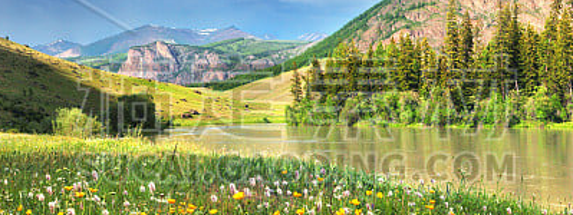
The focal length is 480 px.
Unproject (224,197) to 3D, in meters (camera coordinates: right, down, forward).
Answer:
(-0.74, 1.08, 5.74)

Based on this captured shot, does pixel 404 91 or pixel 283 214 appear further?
pixel 404 91

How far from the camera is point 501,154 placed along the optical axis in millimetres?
29084

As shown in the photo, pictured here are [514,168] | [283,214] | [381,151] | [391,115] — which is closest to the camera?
[283,214]

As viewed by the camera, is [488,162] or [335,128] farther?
[335,128]

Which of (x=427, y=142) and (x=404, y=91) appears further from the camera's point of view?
(x=404, y=91)

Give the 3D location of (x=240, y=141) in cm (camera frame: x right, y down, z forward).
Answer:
(-408, 306, 4304)

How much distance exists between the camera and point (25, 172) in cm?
741

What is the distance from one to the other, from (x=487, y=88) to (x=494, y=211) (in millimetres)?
66877

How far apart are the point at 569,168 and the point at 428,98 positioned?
46699mm

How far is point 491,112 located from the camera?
6301cm

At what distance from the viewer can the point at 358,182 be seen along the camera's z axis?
854 cm

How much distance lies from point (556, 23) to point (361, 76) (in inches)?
1159

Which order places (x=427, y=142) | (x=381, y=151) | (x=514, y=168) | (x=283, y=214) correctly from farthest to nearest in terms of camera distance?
(x=427, y=142)
(x=381, y=151)
(x=514, y=168)
(x=283, y=214)

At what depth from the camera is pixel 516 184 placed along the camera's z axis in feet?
53.2

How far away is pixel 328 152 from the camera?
28.7 metres

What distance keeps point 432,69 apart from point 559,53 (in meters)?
16.7

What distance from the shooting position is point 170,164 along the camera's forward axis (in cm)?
1031

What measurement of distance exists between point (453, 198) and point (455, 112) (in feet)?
199

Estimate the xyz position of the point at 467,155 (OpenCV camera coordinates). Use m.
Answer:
(10.44, 2.78, 27.36)

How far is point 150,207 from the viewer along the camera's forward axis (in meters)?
5.07

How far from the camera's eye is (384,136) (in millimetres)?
47884

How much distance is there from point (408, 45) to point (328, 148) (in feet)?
158
